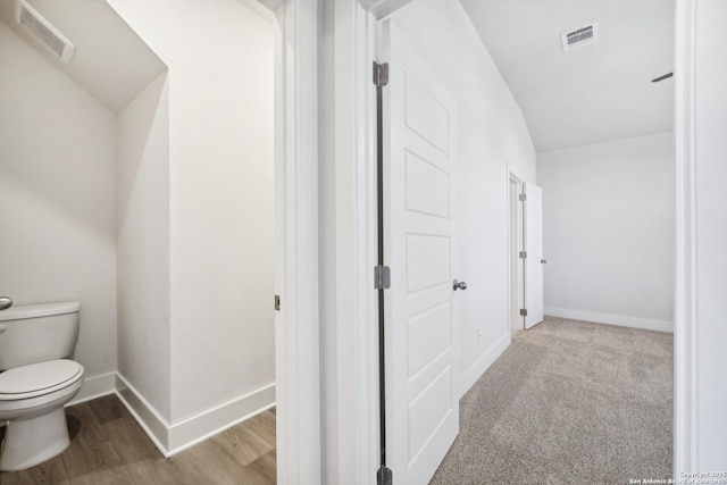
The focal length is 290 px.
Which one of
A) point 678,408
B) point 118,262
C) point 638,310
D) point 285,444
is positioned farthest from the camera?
point 638,310

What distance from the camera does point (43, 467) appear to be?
152cm

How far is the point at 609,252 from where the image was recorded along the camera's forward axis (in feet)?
13.8

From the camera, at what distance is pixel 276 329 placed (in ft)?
3.79

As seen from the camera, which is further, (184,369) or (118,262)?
(118,262)

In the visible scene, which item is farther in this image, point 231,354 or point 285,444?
point 231,354

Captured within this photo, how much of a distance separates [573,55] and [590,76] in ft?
1.60

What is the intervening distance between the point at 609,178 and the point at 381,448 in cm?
502

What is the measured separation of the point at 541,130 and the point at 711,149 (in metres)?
4.37

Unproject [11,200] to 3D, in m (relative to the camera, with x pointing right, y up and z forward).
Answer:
(-2.37, 0.28, 1.92)

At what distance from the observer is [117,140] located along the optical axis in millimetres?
2326

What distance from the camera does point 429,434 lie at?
142cm

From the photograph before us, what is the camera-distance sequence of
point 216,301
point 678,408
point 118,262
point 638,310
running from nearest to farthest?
1. point 678,408
2. point 216,301
3. point 118,262
4. point 638,310

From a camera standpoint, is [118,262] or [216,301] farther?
[118,262]

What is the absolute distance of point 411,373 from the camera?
1.27 m

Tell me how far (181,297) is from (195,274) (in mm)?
149

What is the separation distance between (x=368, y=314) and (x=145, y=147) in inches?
73.1

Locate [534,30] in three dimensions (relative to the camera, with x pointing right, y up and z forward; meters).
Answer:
(1.61, 2.00, 2.70)

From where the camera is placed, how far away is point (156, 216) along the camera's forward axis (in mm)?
1737

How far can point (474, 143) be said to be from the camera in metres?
2.51

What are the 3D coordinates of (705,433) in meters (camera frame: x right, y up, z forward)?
(0.73, -0.41, 0.61)

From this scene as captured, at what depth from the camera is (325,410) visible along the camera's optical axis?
3.83ft

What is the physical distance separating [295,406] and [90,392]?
2.20m
